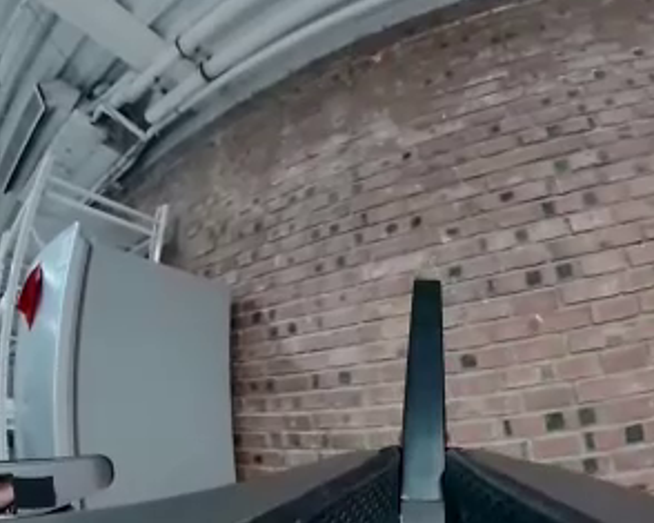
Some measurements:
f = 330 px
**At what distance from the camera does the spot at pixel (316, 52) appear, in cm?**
146.8 cm

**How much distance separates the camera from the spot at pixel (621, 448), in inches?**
18.6 in

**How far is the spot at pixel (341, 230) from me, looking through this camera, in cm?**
107.7 cm

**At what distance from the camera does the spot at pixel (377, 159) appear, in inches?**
42.5 in

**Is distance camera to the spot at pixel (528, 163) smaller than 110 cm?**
yes

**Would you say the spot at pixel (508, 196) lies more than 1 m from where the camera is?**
no

